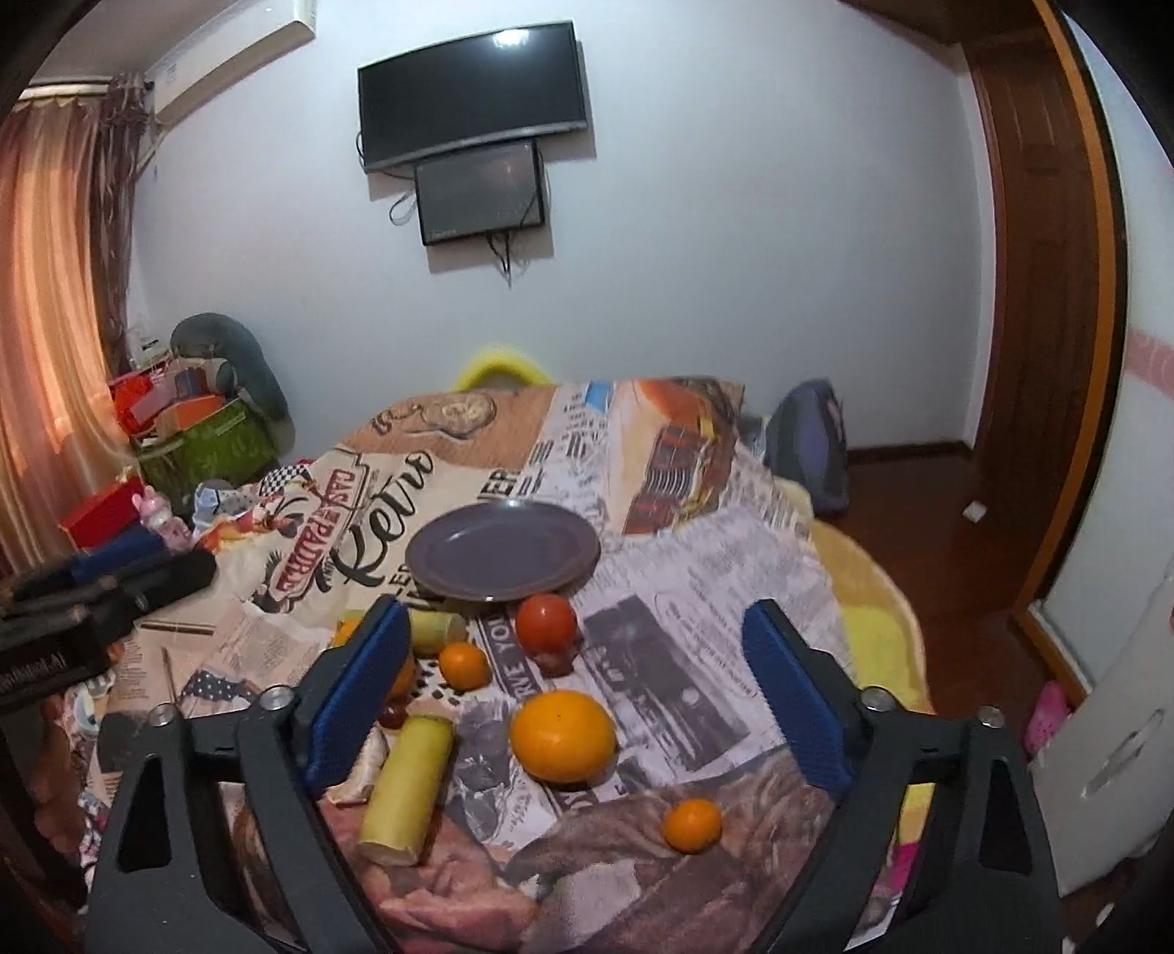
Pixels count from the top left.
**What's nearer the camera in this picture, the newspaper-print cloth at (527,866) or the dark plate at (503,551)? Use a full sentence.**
Of the newspaper-print cloth at (527,866) and the dark plate at (503,551), nearest the camera position is the newspaper-print cloth.

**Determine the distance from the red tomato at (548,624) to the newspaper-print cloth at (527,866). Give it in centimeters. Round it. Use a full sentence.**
The distance from the red tomato at (548,624) to the newspaper-print cloth at (527,866) is 18 centimeters.

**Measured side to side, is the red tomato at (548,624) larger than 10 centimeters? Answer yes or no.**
No.

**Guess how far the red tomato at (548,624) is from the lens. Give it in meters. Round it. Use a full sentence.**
The range from the camera to the red tomato at (548,624) is 0.33 meters.

